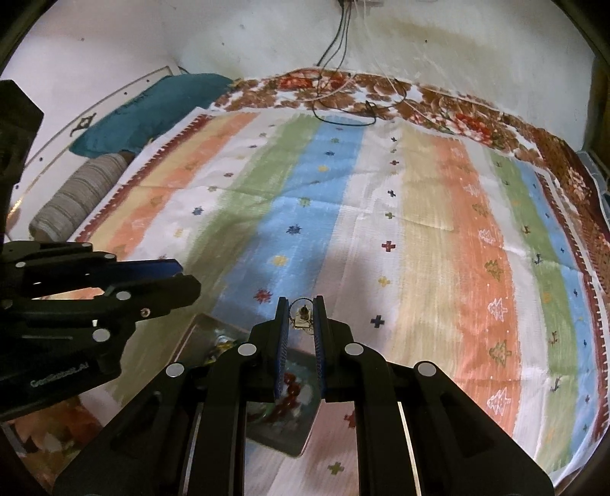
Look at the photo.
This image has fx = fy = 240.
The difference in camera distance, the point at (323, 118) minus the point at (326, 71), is -14.8 cm.
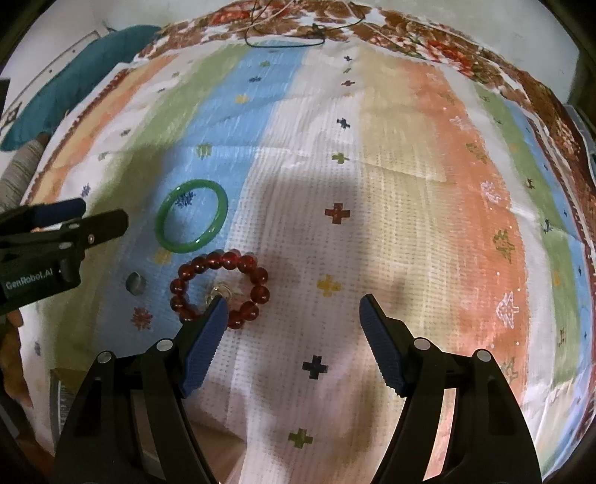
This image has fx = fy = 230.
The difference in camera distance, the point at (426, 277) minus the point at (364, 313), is 4.8 cm.
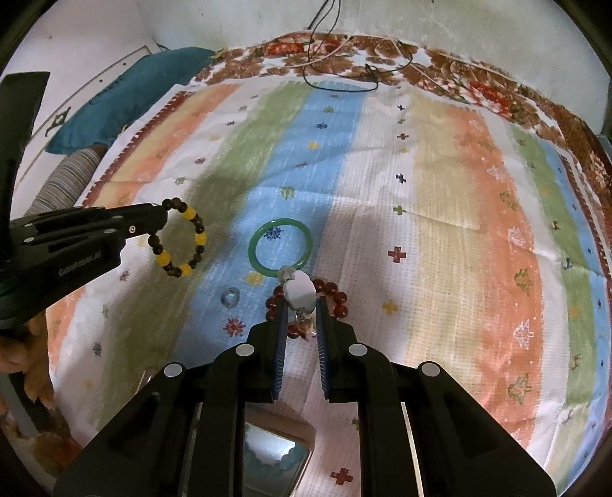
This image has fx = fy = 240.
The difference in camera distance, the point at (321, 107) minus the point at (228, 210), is 10.9 cm.
